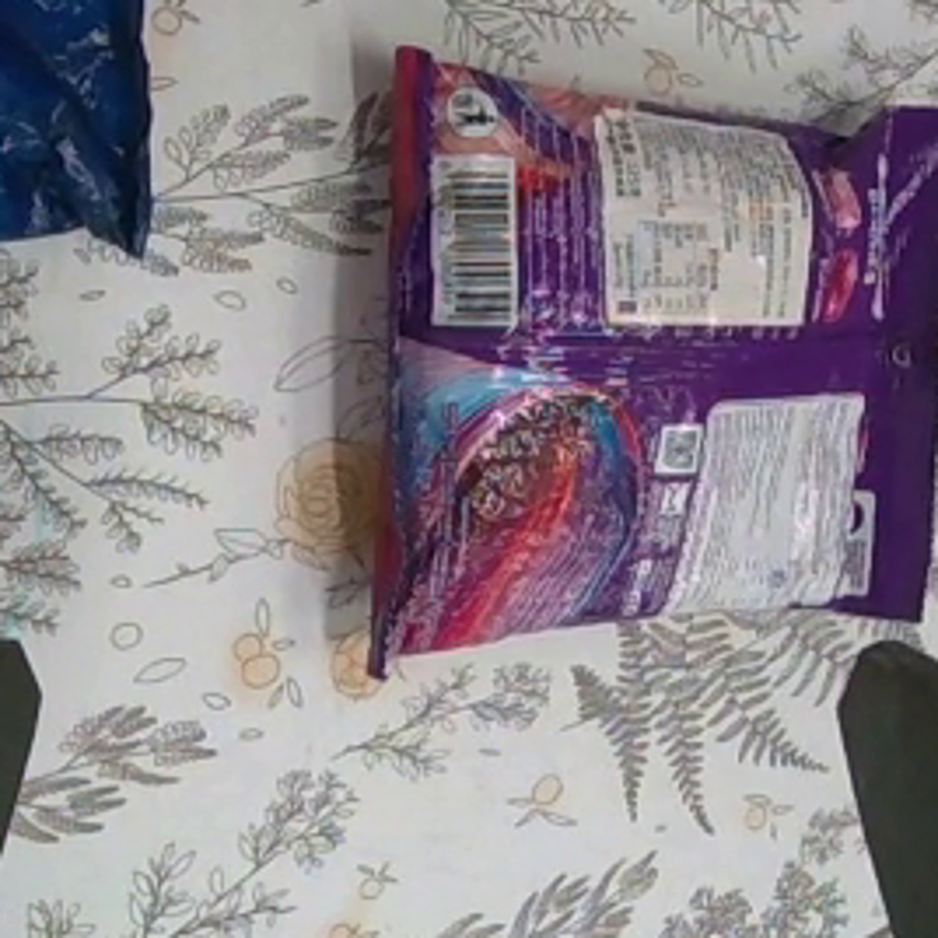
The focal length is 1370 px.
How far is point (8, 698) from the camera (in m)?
0.142
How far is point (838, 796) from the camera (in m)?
0.401
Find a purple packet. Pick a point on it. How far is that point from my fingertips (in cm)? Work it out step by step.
Where the fingertips would meet: at (431, 662), depth ≈ 14.9 cm
Purple packet: at (663, 316), depth ≈ 30.6 cm
Forward = object depth − fingertip depth = 30.6 − 14.9 = 15.7 cm
Right of the fingertips ≈ 4.8 cm
Down from the fingertips ≈ -5.8 cm
Distance = √(forward² + right² + down²) = √(15.7² + 4.8² + (-5.8)²) = 17.4 cm
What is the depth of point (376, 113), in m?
0.300
